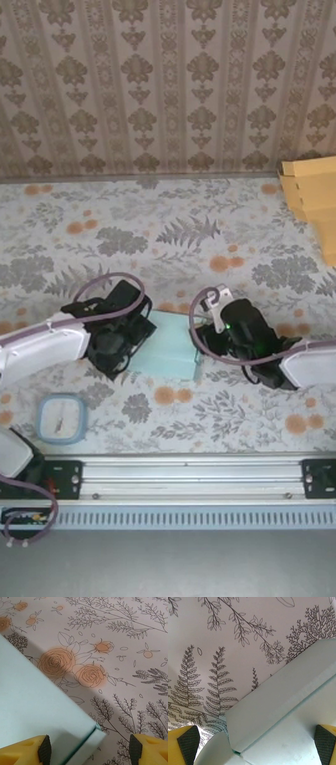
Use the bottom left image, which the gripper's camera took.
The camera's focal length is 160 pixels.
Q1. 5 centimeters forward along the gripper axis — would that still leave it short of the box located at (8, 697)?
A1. nope

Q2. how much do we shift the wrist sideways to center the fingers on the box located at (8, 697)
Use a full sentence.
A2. The off-center distance of the box located at (8, 697) from the gripper centerline is 5.7 centimeters left.

